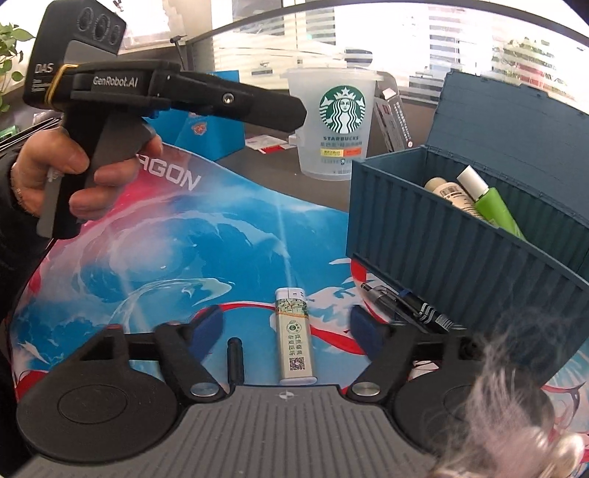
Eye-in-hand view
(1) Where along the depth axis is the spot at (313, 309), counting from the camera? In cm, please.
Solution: The camera is 20.7 centimeters from the spot at (313, 309).
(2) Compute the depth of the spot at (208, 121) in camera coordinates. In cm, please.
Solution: 50.1 centimeters.
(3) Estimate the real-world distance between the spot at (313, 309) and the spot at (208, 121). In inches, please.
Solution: Somewhere around 17.8 inches.
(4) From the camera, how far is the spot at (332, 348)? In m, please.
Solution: It's about 0.176 meters away.
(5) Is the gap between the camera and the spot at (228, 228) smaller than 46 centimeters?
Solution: yep
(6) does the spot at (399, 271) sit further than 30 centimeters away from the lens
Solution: nope
